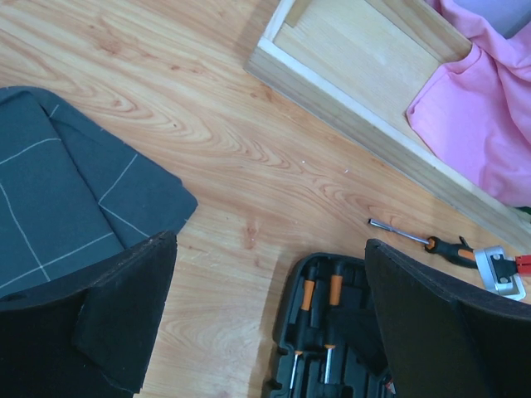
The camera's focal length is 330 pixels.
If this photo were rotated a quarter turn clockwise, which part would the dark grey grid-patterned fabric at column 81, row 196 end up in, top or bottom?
top

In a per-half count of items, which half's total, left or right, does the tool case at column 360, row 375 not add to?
left

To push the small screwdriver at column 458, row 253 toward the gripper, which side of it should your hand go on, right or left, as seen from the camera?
right

